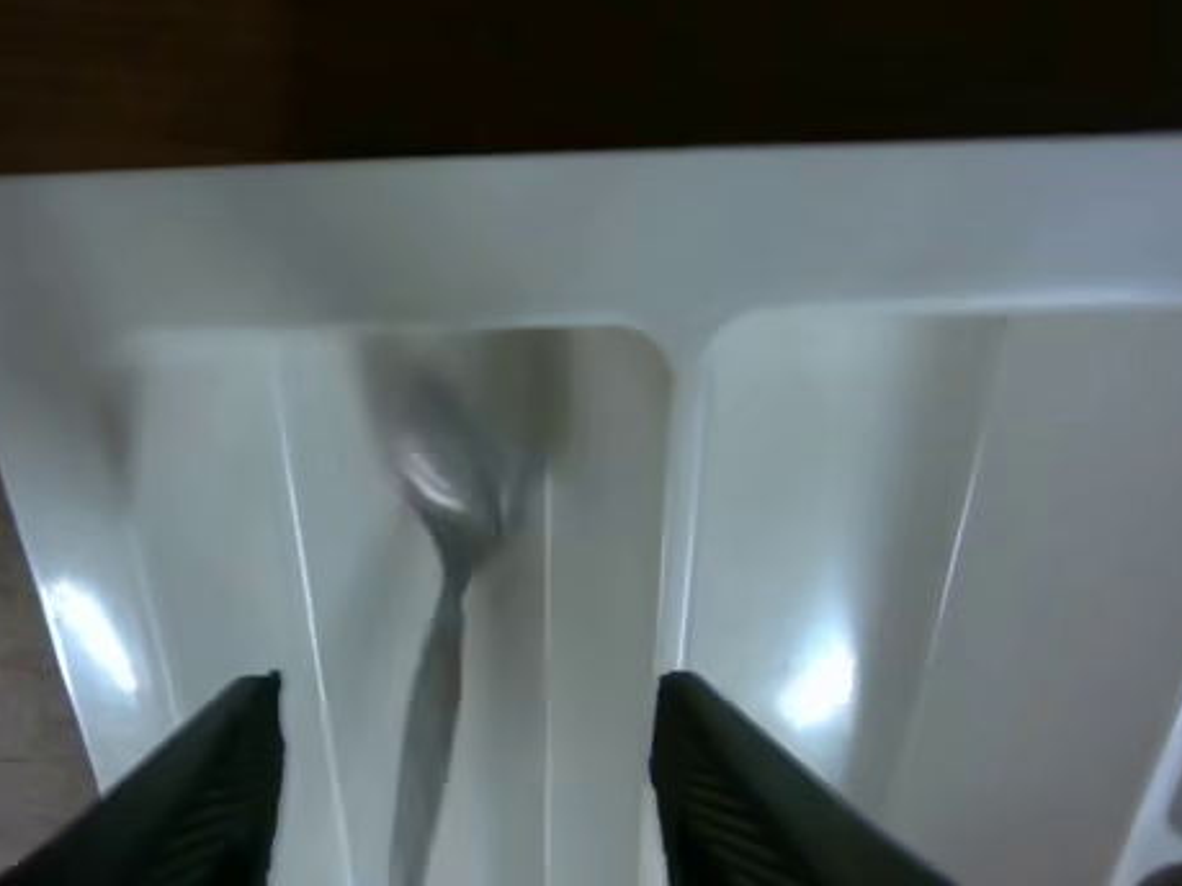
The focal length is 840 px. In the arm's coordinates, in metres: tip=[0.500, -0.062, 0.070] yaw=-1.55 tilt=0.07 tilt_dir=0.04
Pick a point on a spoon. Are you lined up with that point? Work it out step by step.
Spoon: pixel (462, 475)
Going straight down, the gripper lands at: (470, 452)
Error right in the picture ≈ -0.002 m
Error up in the picture ≈ -0.005 m
Picture right, in the arm's axes = (cos(yaw), sin(yaw)) = (cos(-1.55), sin(-1.55)) = (0.021, -1.000)
Picture up, in the arm's axes = (-sin(yaw), cos(yaw)) = (1.000, 0.021)
Move = error right * picture right + error up * picture up = -0.002 * (0.021, -1.000) + (-0.005) * (1.000, 0.021) = (-0.005, 0.002) m
Goal = tip + move = (0.500, -0.062) + (-0.005, 0.002) = (0.495, -0.060) m
Length of the move = sqrt((-0.005)^2 + 0.002^2) = 0.005 m
Lined up (within 0.02 m)? 0.005 < 0.02, so yes
